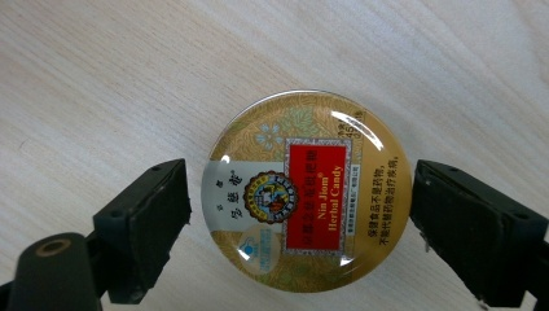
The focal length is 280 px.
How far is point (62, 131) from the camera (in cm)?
11.5
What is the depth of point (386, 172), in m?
0.091
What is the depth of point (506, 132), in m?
0.109
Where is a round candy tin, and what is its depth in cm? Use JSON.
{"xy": [307, 179], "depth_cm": 9.1}
